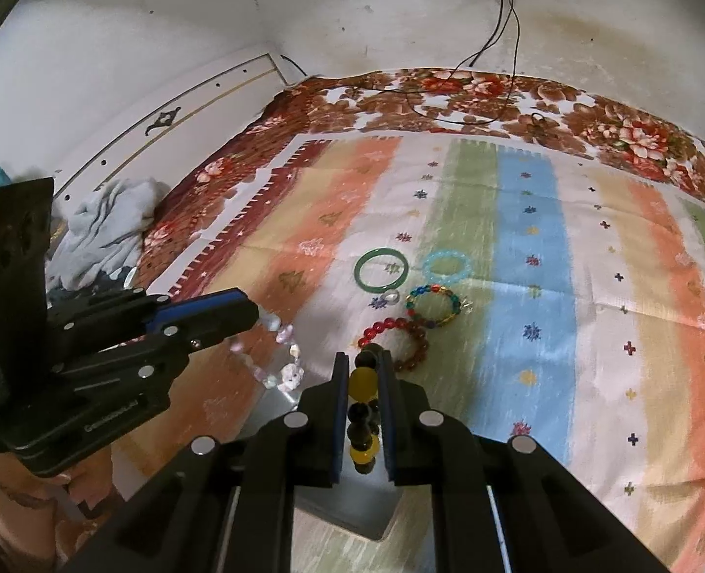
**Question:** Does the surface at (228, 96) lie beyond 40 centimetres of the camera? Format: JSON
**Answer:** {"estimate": true}

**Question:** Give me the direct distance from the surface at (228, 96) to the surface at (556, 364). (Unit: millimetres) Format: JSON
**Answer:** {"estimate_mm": 1194}

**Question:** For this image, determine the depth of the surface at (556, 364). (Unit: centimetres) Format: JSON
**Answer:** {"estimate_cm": 26.5}

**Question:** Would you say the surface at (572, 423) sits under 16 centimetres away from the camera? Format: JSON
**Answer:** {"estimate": false}

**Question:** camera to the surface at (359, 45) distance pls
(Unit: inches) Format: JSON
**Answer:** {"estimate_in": 34.0}

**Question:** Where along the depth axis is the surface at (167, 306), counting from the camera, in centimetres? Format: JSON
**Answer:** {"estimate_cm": 14.0}

